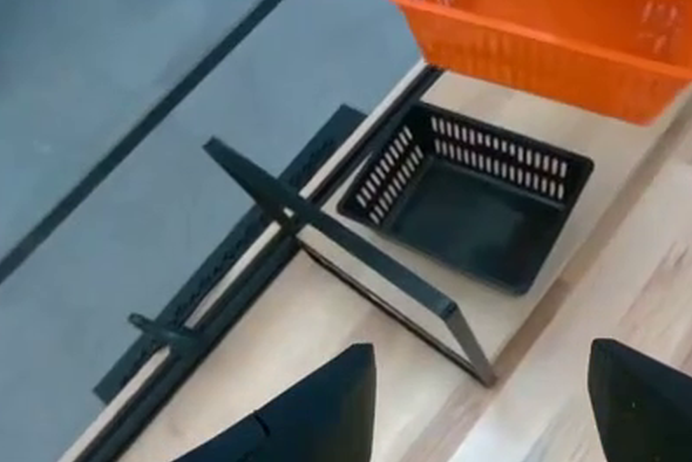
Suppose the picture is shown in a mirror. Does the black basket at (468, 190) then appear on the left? yes
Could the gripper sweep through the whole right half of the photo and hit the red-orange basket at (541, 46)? yes
